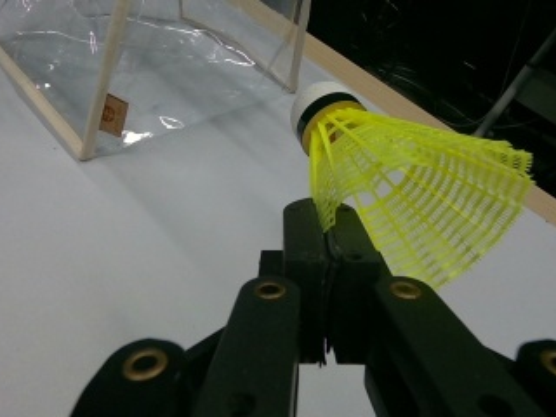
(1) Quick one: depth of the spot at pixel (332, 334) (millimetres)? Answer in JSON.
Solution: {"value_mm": 82}
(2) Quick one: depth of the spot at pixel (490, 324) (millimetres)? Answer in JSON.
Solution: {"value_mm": 285}
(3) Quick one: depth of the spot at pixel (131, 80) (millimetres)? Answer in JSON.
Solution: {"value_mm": 391}
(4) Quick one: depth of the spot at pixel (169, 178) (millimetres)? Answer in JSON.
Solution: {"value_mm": 317}
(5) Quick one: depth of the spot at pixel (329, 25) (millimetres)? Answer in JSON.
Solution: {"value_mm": 1620}
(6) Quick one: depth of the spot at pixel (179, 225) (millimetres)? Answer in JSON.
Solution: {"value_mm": 289}
